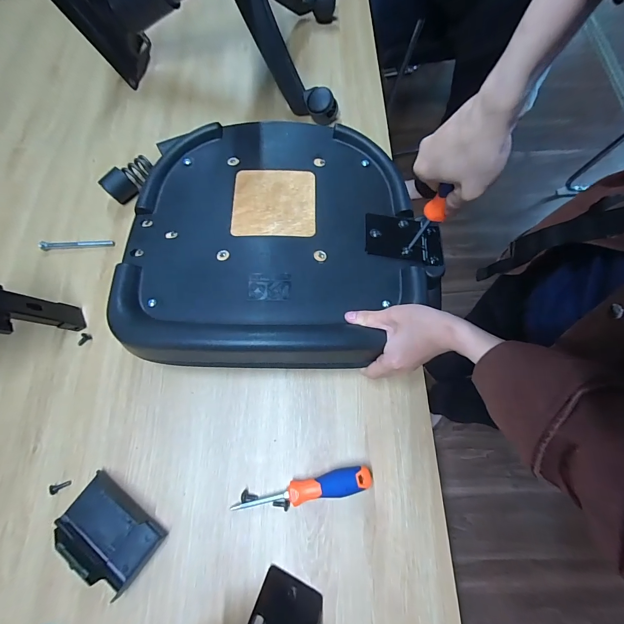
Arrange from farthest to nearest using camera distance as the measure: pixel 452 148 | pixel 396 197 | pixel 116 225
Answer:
pixel 116 225
pixel 396 197
pixel 452 148

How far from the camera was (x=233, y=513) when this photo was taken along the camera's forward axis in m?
0.42

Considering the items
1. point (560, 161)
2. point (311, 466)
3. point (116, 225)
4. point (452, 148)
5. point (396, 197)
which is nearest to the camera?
point (452, 148)

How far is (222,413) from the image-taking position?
0.46 metres

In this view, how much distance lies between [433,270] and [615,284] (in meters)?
0.22

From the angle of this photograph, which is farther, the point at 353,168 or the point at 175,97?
the point at 175,97

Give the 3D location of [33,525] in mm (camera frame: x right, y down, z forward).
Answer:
(-372, 285, 428)

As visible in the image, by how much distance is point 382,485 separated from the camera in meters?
0.43

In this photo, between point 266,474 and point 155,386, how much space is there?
0.21 m

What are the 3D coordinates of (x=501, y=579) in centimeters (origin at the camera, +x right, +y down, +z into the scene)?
(61.1, 86.3, 103.5)

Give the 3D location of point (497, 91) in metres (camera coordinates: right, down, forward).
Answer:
(0.141, -0.168, 0.244)

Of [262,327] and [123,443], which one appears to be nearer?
[262,327]

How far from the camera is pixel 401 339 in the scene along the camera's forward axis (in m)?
0.38

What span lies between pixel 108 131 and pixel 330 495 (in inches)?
31.71

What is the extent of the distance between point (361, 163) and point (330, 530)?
544mm

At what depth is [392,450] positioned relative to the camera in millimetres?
448

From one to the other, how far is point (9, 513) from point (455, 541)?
1.18 m

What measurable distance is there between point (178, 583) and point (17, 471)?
0.905ft

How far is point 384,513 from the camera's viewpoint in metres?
0.42

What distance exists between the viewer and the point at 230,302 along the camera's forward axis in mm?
437

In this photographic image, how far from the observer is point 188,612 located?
39.0 centimetres

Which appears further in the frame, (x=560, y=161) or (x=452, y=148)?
(x=560, y=161)

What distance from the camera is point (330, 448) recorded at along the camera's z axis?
452mm
